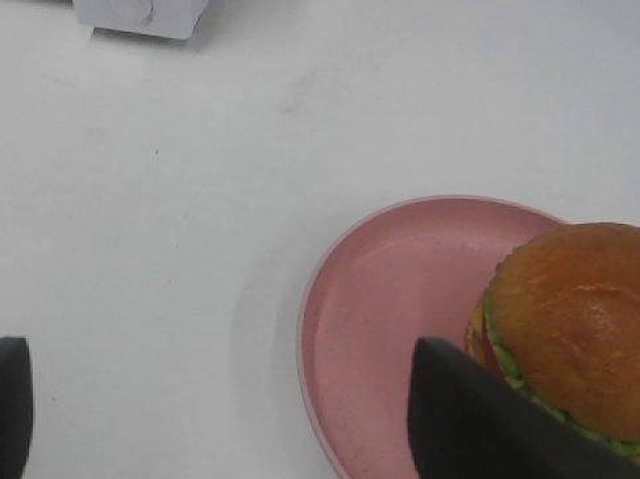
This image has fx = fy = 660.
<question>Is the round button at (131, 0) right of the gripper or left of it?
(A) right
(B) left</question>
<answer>B</answer>
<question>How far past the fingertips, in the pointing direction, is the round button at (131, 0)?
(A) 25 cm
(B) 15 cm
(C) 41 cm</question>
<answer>C</answer>
